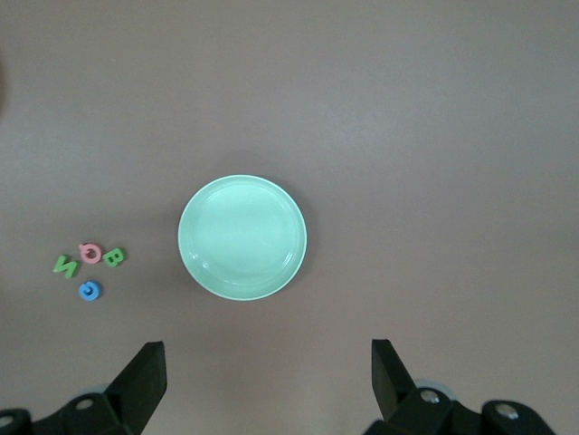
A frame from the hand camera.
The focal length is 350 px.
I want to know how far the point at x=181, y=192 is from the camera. 55.5 cm
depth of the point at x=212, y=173 55.0 cm
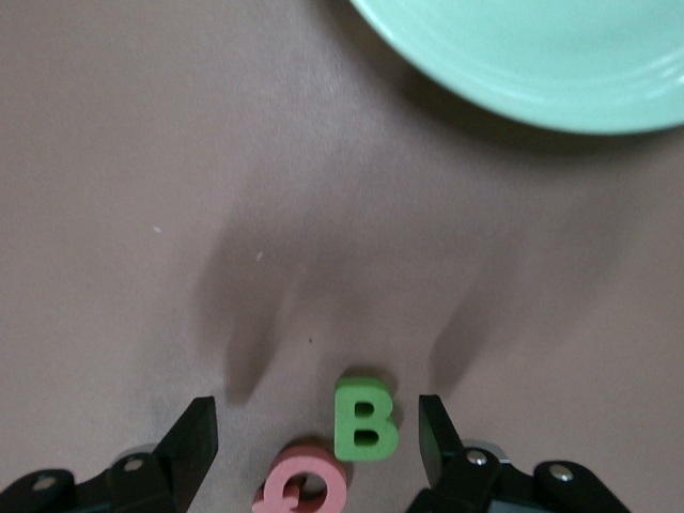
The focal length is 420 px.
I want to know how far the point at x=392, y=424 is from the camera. 16.0 cm
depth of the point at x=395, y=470 17.0 cm
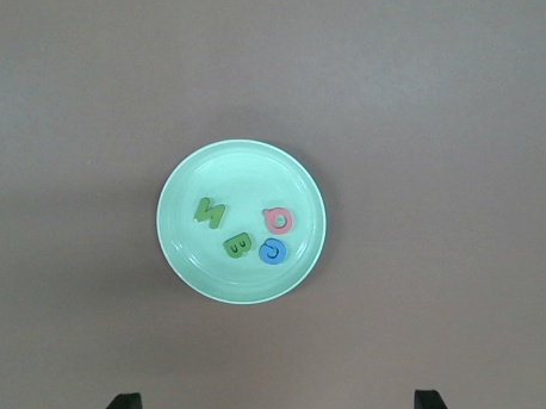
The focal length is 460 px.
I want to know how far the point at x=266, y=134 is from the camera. 55.3 cm
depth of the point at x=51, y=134 56.6 cm
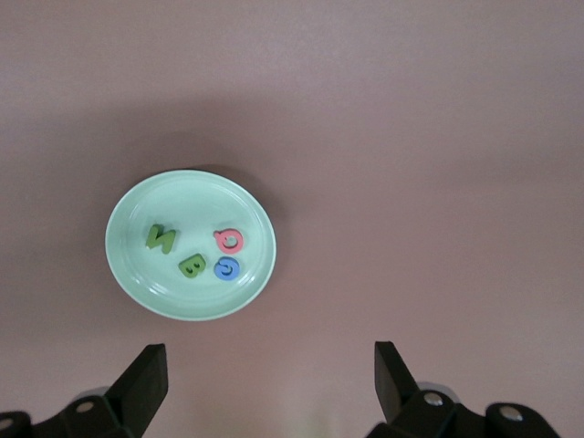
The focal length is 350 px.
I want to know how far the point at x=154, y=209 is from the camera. 41.8 cm
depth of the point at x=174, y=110 38.6 cm
